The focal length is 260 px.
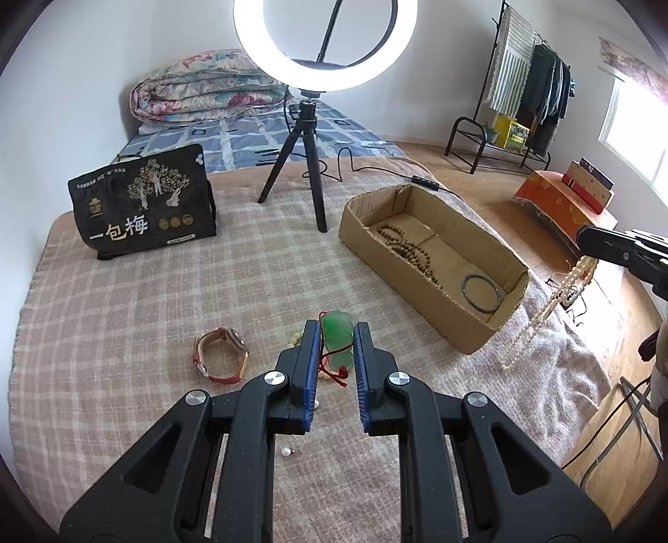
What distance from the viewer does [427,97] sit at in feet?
5.388

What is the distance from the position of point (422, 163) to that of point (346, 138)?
1022 mm

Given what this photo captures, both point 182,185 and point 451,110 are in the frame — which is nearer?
point 182,185

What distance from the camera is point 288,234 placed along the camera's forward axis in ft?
1.276

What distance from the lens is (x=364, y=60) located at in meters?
0.283

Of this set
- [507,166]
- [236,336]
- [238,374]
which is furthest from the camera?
[507,166]

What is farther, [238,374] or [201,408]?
[238,374]

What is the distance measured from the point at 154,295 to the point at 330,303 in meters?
0.230

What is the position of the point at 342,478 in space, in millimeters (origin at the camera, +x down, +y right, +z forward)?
(193, 7, 170)

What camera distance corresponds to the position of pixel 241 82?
0.817 m

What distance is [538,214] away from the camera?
1300mm

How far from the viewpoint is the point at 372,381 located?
0.079 meters

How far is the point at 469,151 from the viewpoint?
2.018 meters

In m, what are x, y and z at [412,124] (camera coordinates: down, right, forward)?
(-1.125, 0.626, 1.796)

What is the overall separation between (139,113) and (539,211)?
7.356ft

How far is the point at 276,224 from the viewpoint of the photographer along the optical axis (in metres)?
0.404

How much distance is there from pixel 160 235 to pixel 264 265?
171 millimetres

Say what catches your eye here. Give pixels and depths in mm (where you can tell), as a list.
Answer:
- green pendant [339,341]: 119 mm
- pearl necklace [541,316]
